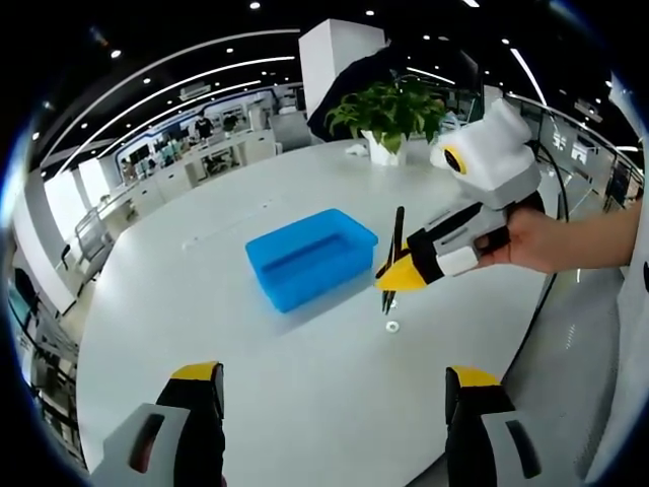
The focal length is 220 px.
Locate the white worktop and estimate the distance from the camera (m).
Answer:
(255, 355), 0.235 m

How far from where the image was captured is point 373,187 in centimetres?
55.2

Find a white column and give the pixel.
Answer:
[331, 47]

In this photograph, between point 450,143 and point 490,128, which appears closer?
point 490,128

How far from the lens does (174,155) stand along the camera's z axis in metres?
3.129

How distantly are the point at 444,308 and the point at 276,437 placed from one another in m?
0.259

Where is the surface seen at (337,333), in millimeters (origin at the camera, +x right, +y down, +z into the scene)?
(1, 86, 252)

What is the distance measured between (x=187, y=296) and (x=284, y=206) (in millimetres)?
315

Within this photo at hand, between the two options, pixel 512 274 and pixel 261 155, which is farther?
pixel 261 155

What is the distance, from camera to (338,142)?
3.479 ft

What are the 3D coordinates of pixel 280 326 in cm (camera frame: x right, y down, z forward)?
(-7.3, 8.3, 26.6)

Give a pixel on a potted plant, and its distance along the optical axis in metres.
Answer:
[391, 108], 0.478 metres

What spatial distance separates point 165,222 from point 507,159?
34.51 inches

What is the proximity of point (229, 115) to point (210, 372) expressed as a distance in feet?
17.327

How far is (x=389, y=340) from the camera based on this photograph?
0.780 feet

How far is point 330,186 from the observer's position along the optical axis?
0.578 m

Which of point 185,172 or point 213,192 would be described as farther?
point 185,172

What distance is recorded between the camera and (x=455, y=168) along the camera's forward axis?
0.149 metres

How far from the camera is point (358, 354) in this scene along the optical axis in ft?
0.753

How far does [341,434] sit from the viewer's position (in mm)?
162
